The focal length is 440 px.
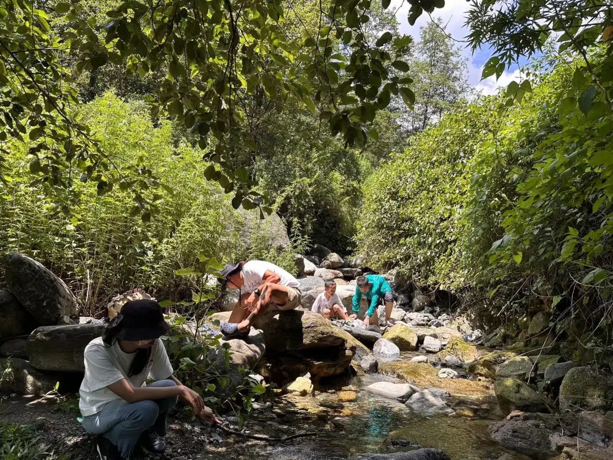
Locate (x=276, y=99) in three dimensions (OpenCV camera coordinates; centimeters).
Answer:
(-23, -101, 343)

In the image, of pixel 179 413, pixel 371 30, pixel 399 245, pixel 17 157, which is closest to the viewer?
pixel 179 413

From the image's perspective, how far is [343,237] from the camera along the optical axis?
18.0 metres

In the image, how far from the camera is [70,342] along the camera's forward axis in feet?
13.0

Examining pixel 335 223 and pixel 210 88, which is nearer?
pixel 210 88

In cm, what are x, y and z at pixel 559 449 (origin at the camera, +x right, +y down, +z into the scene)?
(232, 201, 405)

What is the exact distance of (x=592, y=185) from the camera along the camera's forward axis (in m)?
3.07

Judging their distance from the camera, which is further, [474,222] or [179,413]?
[474,222]

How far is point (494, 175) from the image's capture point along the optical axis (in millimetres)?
6766

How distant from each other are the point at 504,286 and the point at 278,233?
21.5 feet

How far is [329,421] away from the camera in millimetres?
4684

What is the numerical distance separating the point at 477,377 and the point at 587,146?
504 cm

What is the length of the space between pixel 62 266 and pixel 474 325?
7211 mm

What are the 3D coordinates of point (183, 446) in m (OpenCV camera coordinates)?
(-0.96, 1.69, 3.47)

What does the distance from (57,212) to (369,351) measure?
18.6ft

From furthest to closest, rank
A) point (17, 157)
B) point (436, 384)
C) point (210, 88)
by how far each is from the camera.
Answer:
point (436, 384) → point (17, 157) → point (210, 88)

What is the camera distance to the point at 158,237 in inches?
270

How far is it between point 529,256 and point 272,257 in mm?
5151

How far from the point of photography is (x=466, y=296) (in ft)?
27.1

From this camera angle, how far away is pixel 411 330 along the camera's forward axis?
8609 mm

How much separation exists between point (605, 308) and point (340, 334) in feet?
10.7

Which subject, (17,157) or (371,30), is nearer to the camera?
(17,157)

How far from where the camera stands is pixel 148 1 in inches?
87.6
